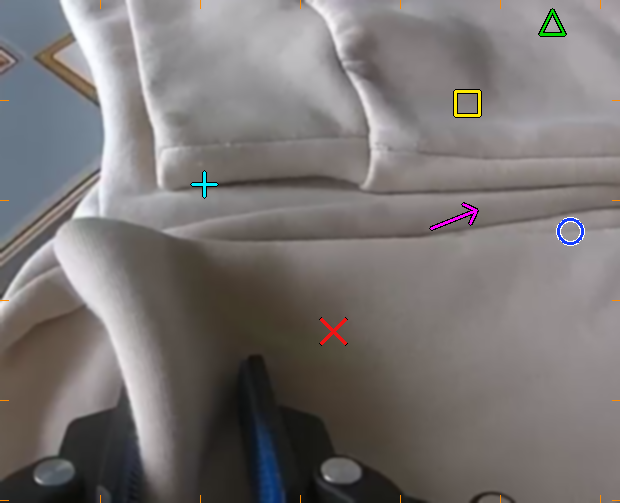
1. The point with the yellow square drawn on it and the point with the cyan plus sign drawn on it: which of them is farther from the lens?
The point with the yellow square drawn on it, by depth.
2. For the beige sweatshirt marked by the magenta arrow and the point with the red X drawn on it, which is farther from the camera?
That's the beige sweatshirt marked by the magenta arrow.
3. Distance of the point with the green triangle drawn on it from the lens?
Roughly 8.5 inches.
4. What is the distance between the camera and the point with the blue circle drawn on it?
6.2 inches, roughly.
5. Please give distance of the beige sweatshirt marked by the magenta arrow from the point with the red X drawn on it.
I get 2.4 inches.
